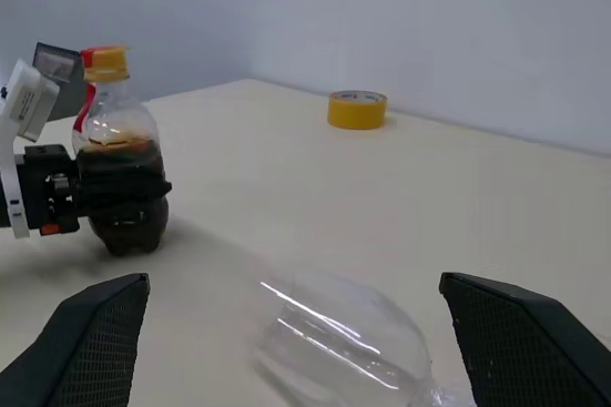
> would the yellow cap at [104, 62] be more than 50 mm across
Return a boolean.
false
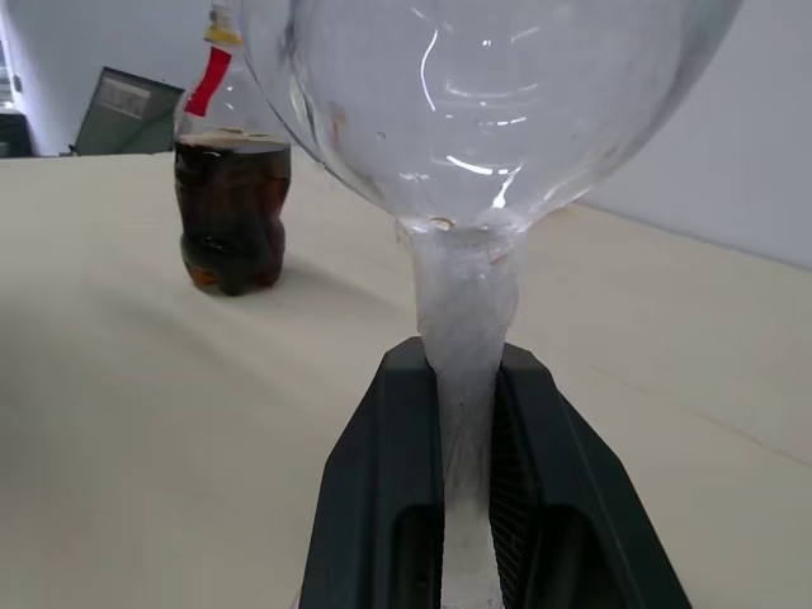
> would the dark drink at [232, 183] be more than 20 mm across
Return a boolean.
true
